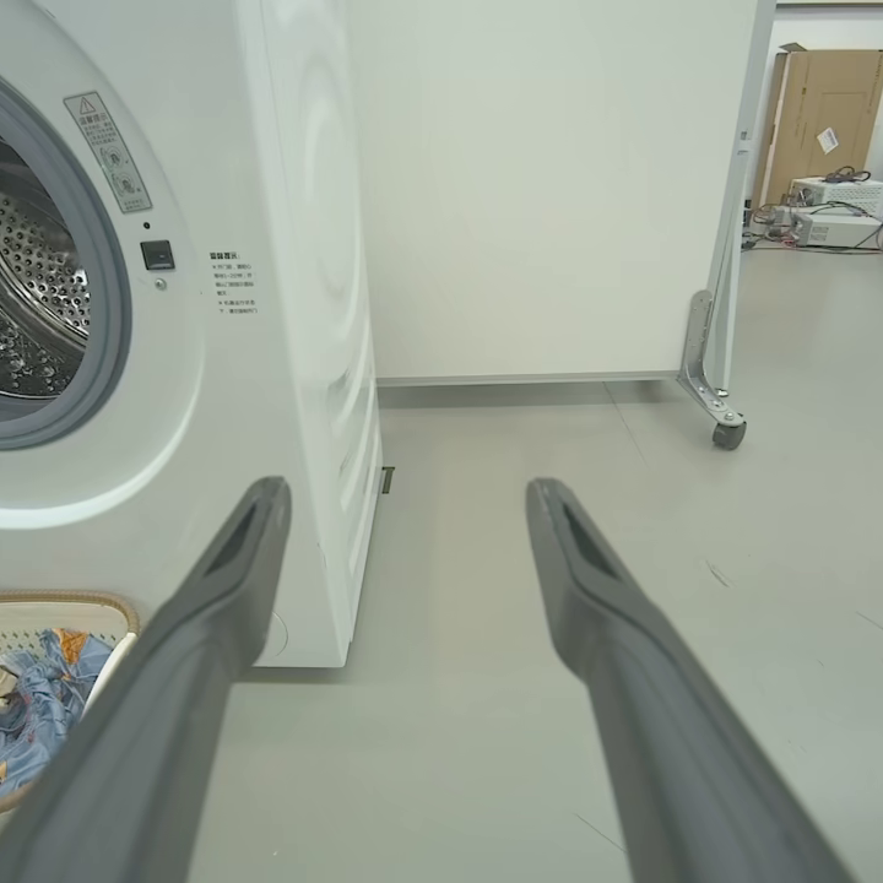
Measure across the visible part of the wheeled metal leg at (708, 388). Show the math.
Actual size ≈ 24.8 cm
Opposite edges: (689, 317), (725, 449)
Size in pixels = √((725 − 689)² + (449 − 317)²) = 137 px
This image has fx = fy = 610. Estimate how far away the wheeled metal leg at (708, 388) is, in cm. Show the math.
Distance from the camera = focal length × actual size / size in pixels = 610 × 24.8 / 137 = 110.4 cm
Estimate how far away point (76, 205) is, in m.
0.425
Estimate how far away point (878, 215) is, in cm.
233.2
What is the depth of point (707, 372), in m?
1.119
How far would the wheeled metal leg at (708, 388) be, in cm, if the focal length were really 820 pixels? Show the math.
Distance from the camera = focal length × actual size / size in pixels = 820 × 24.8 / 137 = 148.4 cm
